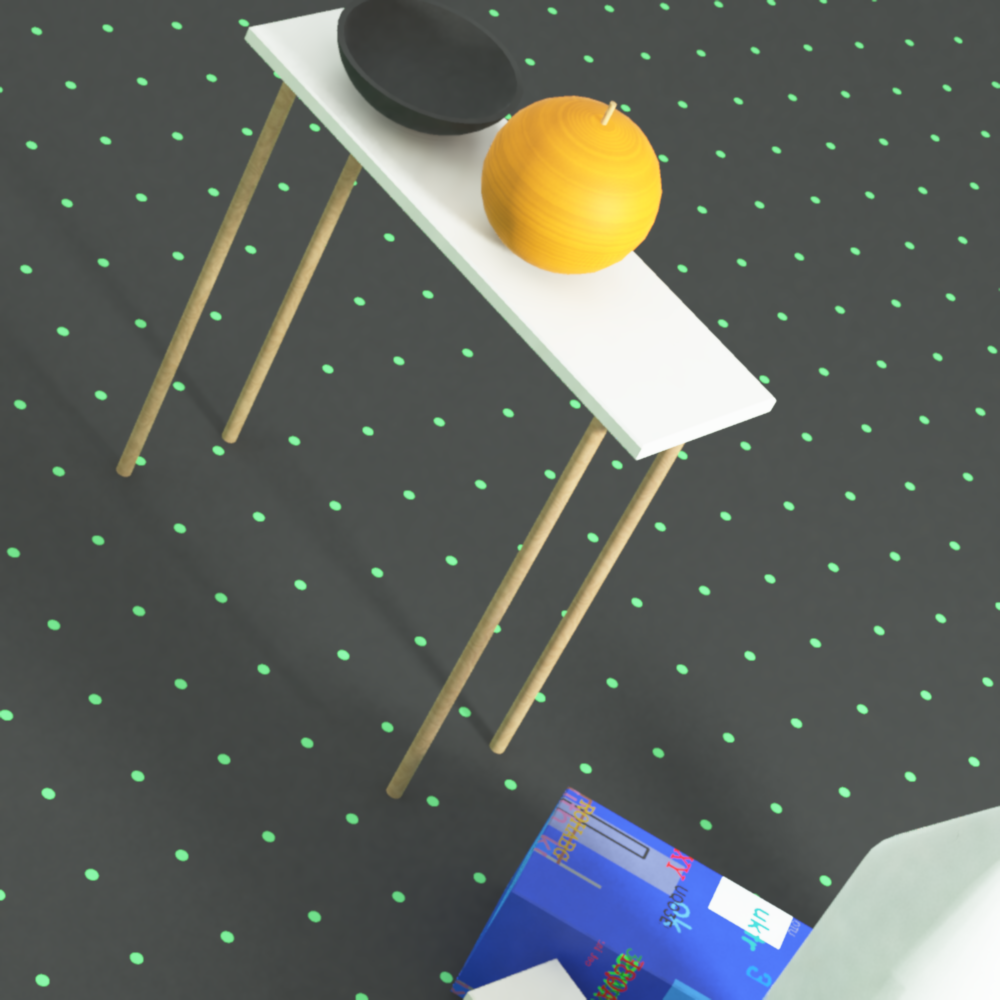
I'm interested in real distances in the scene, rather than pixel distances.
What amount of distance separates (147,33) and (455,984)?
2.061ft

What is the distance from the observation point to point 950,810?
5.187ft

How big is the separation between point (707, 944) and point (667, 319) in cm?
25.8

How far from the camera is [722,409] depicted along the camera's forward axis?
131.3cm

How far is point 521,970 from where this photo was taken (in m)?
1.36

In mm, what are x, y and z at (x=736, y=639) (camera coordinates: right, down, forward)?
(116, 68, 1609)

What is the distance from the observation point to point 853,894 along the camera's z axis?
1.17m

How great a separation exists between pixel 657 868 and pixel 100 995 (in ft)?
0.78

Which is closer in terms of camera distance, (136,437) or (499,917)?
(499,917)

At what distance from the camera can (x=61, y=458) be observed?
4.977 ft

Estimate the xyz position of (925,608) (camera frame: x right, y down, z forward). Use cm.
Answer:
(21.8, 5.6, 168.3)

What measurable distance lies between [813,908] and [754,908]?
0.12m

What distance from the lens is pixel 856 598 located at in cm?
166.7

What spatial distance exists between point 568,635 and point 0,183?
406mm

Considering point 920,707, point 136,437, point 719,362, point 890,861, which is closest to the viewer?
point 890,861

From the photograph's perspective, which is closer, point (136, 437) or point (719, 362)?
point (719, 362)

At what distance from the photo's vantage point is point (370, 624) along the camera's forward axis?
151.8 centimetres

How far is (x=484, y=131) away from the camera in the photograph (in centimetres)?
138.6

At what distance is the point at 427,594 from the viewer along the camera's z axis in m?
1.55

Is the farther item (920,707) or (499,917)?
(920,707)

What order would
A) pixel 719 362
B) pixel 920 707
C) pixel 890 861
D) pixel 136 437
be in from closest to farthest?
pixel 890 861 < pixel 719 362 < pixel 136 437 < pixel 920 707

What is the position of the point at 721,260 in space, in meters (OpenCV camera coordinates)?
(0.123, -0.133, 1.831)

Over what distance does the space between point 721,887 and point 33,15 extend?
65.3 cm
